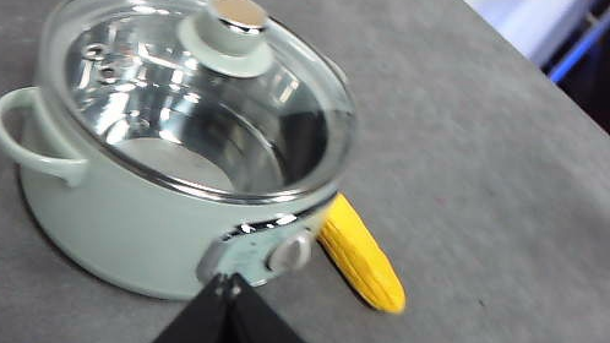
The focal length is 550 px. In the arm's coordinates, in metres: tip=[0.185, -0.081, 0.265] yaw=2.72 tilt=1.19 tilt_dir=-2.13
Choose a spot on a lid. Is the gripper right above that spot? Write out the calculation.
Lid: pixel (157, 90)
Where the gripper would land: below the picture
Offset right in the picture: about -0.004 m
Offset up in the picture: about 0.338 m
Picture right, in the arm's axes = (cos(yaw), sin(yaw)) = (cos(2.72), sin(2.72)) = (-0.912, 0.409)
Picture up, in the arm's axes = (-sin(yaw), cos(yaw)) = (-0.409, -0.912)
Move = offset right * picture right + offset up * picture up = -0.004 * (-0.912, 0.409) + 0.338 * (-0.409, -0.912) = (-0.135, -0.310) m
Goal = tip + move = (0.185, -0.081) + (-0.135, -0.310) = (0.050, -0.391) m
Distance to move = sqrt((-0.135)^2 + (-0.310)^2) = 0.338 m
Lined up (within 0.02 m)? 0.338 >= 0.02, so no
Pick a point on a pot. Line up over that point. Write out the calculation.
Pot: pixel (181, 148)
Where the gripper would land: below the picture
Offset right in the picture: about 0.032 m
Offset up in the picture: about 0.322 m
Picture right, in the arm's axes = (cos(yaw), sin(yaw)) = (cos(2.72), sin(2.72)) = (-0.912, 0.409)
Picture up, in the arm's axes = (-sin(yaw), cos(yaw)) = (-0.409, -0.912)
Move = offset right * picture right + offset up * picture up = 0.032 * (-0.912, 0.409) + 0.322 * (-0.409, -0.912) = (-0.161, -0.281) m
Goal = tip + move = (0.185, -0.081) + (-0.161, -0.281) = (0.024, -0.362) m
Distance to move = sqrt((-0.161)^2 + (-0.281)^2) = 0.324 m
Lined up before moving (within 0.02 m)? 0.324 >= 0.02, so no
